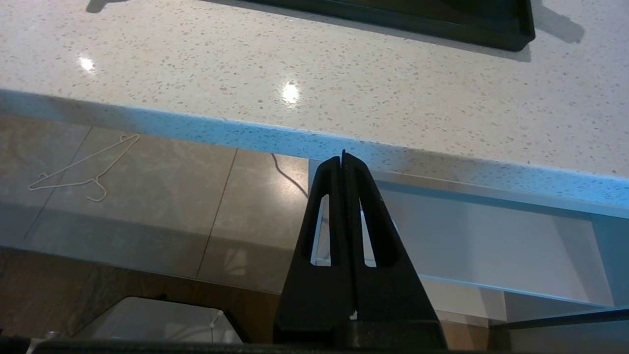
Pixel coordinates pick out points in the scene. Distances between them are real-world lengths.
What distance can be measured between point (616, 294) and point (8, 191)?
182.9 cm

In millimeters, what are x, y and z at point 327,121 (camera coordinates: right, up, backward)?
(8, 42, -235)

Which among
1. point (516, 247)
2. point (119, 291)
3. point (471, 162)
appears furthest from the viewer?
point (119, 291)

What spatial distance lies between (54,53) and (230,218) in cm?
93.8

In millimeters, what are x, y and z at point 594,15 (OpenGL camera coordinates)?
(264, 154, -294)

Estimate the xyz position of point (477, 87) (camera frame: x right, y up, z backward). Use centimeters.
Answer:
(13.0, 7.3, -25.1)

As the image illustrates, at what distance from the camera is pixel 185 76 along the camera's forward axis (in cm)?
25.9

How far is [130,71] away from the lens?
0.860 ft

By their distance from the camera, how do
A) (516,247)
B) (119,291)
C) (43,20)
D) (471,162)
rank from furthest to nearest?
(119,291) > (516,247) > (43,20) > (471,162)

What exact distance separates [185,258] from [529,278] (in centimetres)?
101.9

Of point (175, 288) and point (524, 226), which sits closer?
point (524, 226)

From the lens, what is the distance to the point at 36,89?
0.252m

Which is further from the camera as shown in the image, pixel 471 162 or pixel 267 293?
pixel 267 293

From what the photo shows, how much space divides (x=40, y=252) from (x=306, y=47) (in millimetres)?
1344

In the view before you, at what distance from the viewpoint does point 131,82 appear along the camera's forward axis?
0.840ft

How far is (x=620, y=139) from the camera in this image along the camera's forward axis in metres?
0.226

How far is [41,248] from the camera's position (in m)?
1.121

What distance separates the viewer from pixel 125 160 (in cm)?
125.5

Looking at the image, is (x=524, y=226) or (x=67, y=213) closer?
(x=524, y=226)

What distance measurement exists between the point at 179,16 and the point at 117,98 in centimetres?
10.7

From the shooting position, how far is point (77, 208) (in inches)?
46.31

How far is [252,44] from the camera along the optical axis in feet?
0.907

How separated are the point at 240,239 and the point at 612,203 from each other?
41.58 inches
